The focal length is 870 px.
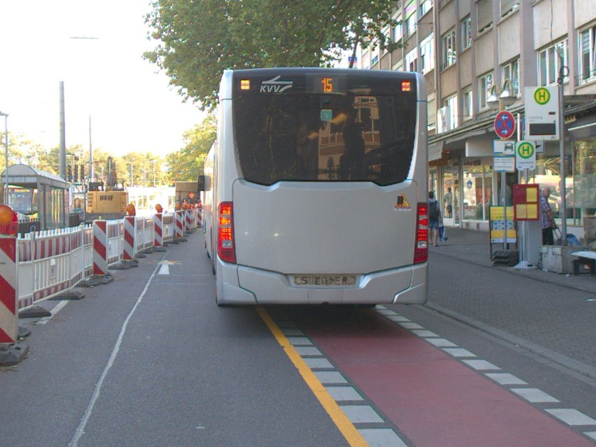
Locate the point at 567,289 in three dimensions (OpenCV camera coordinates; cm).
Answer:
(457, 106, 1510)

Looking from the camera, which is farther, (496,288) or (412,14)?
(412,14)

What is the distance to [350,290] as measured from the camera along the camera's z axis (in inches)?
390

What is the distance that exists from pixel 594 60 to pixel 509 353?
58.2 feet

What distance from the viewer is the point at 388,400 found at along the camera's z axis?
7.08 meters

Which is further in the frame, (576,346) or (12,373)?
(576,346)

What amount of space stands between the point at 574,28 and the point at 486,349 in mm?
18438

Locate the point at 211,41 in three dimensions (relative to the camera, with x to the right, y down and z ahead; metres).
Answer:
(-3.49, -6.98, 34.88)

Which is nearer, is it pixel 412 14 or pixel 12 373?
pixel 12 373

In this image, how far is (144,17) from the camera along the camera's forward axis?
34377 mm

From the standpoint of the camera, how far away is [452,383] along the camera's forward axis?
7727mm

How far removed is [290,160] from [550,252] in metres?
10.0

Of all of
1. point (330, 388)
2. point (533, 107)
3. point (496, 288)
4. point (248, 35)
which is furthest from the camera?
point (248, 35)

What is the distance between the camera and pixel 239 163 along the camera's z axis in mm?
9814

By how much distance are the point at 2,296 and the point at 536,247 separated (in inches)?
520

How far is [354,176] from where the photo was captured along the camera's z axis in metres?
9.88

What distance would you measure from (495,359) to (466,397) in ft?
6.34

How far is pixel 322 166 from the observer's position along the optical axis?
32.3 feet

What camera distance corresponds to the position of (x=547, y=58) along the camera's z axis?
28213mm

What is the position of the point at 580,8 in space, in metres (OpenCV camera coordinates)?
(8.10, -5.88, 25.30)

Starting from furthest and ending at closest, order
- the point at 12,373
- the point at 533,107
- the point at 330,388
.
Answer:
the point at 533,107
the point at 12,373
the point at 330,388

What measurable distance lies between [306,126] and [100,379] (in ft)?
12.2

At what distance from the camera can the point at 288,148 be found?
9.84 m
